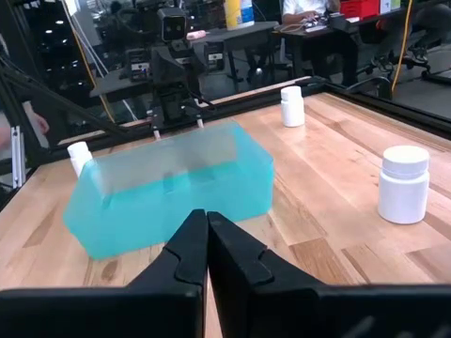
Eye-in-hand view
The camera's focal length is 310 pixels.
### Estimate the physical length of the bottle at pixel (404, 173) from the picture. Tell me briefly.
7.6cm, roughly.

